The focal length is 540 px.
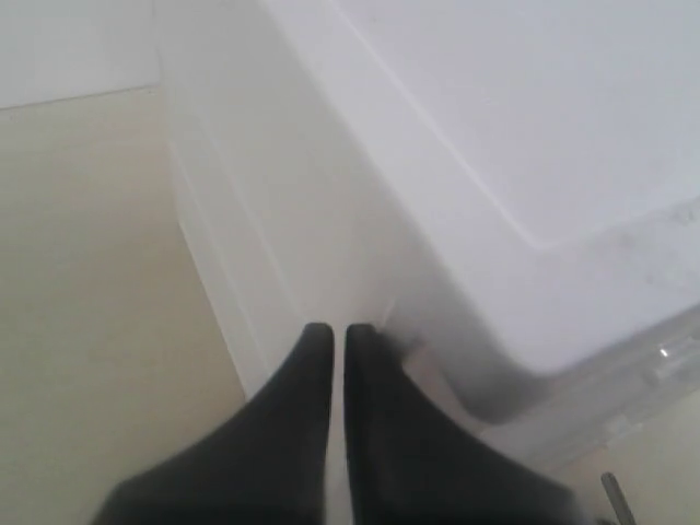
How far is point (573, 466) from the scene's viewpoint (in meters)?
0.315

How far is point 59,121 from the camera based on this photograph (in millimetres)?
459

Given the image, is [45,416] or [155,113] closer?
[45,416]

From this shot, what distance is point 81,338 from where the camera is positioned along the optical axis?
0.335m

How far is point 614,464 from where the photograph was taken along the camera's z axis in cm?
31.8

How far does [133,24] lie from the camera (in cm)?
45.8

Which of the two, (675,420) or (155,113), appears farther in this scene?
(155,113)

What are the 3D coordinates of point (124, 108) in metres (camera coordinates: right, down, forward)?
(-0.198, -0.114, 0.479)

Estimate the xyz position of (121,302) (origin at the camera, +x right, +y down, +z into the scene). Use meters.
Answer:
(-0.148, 0.042, 0.354)

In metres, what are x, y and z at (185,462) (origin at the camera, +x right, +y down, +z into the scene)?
(-0.020, 0.027, 0.065)

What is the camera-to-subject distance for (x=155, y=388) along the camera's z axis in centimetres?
31.9

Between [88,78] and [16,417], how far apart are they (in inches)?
11.49

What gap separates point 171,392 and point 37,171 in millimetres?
222

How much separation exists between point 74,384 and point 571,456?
0.290 meters

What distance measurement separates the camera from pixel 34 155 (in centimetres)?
43.1

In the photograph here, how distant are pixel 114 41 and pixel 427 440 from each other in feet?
1.564

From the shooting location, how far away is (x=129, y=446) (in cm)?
29.7

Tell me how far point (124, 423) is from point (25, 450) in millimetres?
50

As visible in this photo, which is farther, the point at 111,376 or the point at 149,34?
the point at 149,34

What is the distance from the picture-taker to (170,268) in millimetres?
375

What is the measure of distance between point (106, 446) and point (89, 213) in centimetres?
17.8
